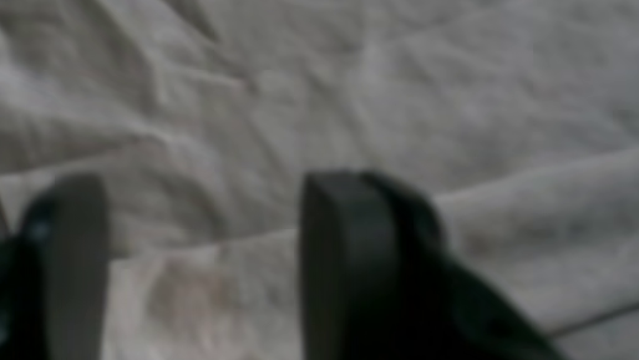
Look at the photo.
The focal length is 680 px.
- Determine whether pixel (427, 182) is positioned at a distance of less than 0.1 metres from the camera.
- no
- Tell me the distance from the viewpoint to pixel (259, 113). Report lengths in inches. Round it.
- Its depth is about 10 inches.
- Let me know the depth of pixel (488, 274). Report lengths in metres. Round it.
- It's about 0.24 metres away.
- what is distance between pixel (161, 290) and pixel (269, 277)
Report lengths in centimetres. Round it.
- 4 centimetres or so.
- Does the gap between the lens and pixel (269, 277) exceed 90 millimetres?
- yes
